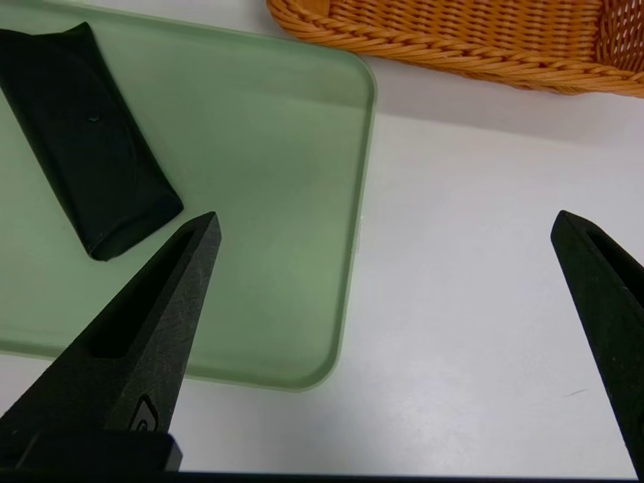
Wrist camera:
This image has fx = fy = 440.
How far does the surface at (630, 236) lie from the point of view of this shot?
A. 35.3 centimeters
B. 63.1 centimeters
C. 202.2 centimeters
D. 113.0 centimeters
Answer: A. 35.3 centimeters
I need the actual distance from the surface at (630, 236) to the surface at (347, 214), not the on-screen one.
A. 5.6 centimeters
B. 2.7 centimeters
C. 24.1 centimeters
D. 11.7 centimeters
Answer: C. 24.1 centimeters
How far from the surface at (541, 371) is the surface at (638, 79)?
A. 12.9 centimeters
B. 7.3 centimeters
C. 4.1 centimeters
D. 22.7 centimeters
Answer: D. 22.7 centimeters
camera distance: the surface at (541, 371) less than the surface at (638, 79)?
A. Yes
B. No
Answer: B. No
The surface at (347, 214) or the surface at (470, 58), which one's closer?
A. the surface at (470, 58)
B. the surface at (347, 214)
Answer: A. the surface at (470, 58)
